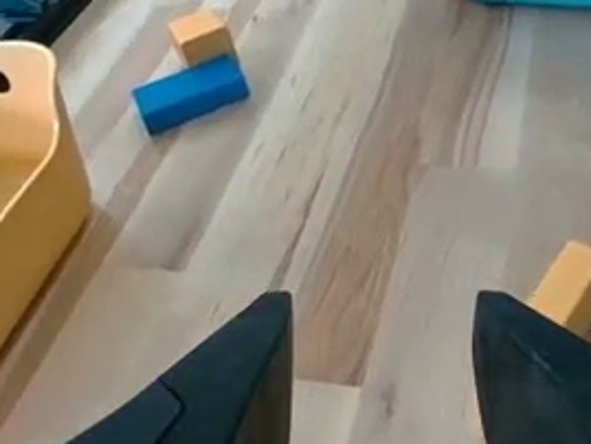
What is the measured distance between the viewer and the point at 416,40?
40.0cm

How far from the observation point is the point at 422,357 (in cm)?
25.7

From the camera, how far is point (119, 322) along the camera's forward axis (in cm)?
30.2

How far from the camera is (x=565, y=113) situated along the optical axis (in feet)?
1.081

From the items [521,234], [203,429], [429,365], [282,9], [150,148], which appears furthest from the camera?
[282,9]

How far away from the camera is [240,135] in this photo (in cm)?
37.5

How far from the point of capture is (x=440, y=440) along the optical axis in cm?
23.3

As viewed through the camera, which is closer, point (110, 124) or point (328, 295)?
point (328, 295)

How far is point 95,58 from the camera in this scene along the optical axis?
471 mm

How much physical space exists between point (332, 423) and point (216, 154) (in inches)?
6.64

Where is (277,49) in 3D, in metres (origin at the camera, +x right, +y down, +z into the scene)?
(-0.010, -0.104, 0.428)

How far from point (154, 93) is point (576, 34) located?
23.0cm

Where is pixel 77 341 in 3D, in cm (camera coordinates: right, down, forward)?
(-9.0, 5.0, 30.1)

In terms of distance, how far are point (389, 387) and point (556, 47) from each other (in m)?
0.217

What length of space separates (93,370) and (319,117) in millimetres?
168

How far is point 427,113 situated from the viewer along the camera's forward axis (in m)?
0.353

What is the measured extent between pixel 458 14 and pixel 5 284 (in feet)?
0.932

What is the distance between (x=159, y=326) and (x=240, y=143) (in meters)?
0.114

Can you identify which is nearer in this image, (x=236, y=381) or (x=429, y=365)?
(x=236, y=381)

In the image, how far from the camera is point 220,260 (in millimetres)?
314

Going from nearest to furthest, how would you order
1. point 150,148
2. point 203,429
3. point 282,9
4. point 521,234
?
point 203,429 → point 521,234 → point 150,148 → point 282,9

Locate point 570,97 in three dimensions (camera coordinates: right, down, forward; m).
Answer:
(0.133, -0.060, 0.337)

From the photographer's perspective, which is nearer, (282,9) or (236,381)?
(236,381)
